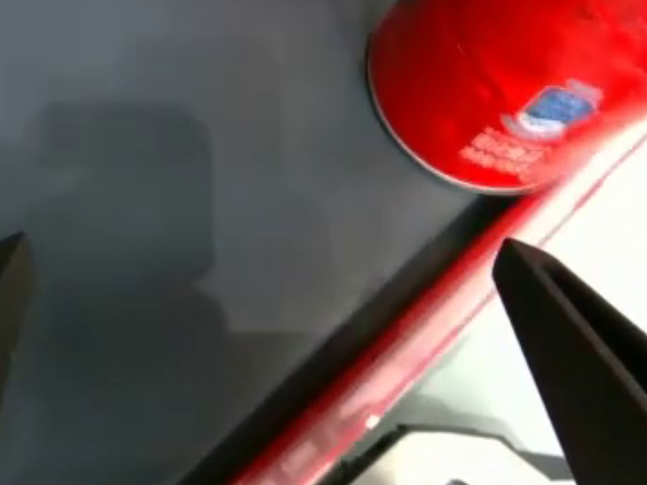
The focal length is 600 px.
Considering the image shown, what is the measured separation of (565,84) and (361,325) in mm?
71

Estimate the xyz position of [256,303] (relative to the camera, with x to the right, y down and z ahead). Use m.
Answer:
(-0.017, 0.016, 0.151)

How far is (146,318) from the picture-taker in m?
0.144

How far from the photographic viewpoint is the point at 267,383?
0.146 metres

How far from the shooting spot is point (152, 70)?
164mm

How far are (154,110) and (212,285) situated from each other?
0.168ft

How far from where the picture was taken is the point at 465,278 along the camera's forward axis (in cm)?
16.9

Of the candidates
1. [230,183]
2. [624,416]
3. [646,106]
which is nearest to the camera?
[624,416]

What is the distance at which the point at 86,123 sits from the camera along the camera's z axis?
0.510 feet

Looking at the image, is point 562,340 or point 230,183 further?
point 230,183

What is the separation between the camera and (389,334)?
16.2cm

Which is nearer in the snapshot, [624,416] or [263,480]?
[624,416]

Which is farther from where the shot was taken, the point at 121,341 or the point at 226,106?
the point at 226,106

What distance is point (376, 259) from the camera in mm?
161

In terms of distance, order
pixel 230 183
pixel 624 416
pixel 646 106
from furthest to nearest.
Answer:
1. pixel 230 183
2. pixel 646 106
3. pixel 624 416

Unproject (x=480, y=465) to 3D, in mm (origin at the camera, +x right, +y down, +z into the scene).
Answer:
(221, 323, 894)

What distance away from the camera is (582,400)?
10.4 centimetres

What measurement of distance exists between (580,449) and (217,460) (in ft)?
0.257

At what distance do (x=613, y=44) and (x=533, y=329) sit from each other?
0.168ft

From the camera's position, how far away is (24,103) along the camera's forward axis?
6.05 inches

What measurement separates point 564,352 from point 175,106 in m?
0.111

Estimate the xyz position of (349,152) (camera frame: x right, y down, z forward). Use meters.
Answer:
(0.006, -0.024, 0.168)
